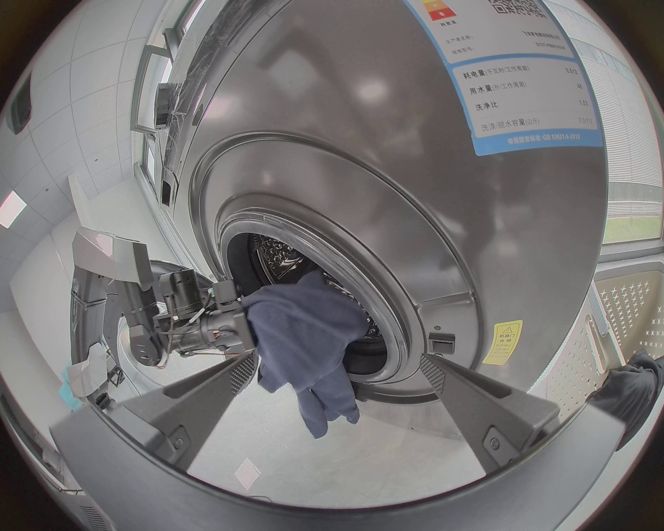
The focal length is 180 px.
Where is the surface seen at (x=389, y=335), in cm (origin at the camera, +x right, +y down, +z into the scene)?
(5.4, 6.7, 15.6)

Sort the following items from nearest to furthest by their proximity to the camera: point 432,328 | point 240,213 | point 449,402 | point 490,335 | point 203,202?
point 449,402
point 490,335
point 432,328
point 240,213
point 203,202

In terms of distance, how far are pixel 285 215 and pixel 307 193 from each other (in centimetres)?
3.5

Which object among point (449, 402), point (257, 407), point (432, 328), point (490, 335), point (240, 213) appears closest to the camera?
point (449, 402)

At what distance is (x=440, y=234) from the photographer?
8.2 centimetres

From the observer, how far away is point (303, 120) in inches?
3.15

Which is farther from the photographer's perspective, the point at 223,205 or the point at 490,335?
the point at 223,205

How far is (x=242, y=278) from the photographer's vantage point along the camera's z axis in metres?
0.32

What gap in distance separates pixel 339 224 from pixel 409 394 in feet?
0.91

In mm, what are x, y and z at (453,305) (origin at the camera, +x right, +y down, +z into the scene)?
(81, 28, 104)

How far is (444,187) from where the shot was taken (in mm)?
68

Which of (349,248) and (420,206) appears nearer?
(420,206)

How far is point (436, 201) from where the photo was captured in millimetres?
73

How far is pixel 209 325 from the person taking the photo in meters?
0.21

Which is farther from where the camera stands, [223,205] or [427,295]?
[223,205]

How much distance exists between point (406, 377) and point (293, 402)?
608mm

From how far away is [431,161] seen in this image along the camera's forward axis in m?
0.07

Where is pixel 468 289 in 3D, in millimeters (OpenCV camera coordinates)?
(80, 14, 89)

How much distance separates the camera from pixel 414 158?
67 millimetres

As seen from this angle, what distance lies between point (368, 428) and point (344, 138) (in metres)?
0.66

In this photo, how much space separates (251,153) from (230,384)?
0.492 feet

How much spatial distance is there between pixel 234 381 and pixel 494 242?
0.14 meters

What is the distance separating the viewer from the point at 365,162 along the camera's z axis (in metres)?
0.08
